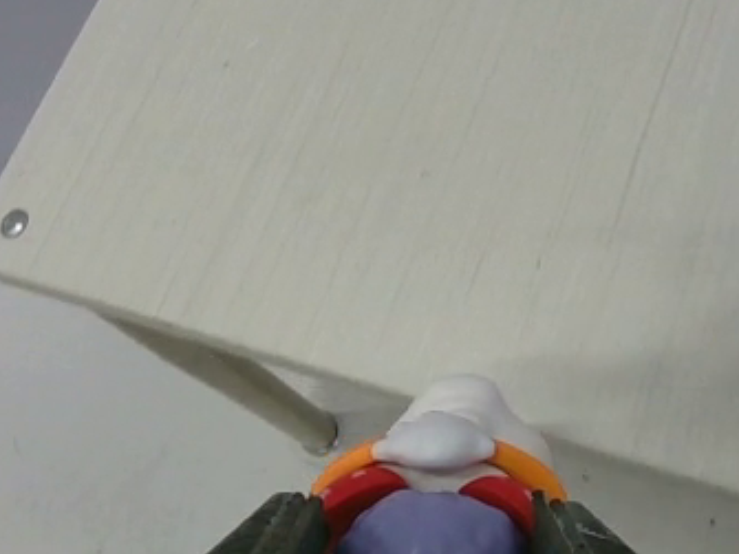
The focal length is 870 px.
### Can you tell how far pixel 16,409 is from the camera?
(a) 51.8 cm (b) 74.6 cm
(b) 74.6 cm

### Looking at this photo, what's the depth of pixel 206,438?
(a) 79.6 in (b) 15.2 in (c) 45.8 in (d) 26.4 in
(d) 26.4 in

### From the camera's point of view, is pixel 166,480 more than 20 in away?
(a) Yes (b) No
(a) Yes

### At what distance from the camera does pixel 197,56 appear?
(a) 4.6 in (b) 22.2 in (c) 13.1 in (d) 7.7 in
(c) 13.1 in

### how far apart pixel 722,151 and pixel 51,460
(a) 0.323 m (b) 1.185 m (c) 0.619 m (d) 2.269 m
(c) 0.619 m

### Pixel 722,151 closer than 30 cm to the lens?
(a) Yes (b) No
(a) Yes

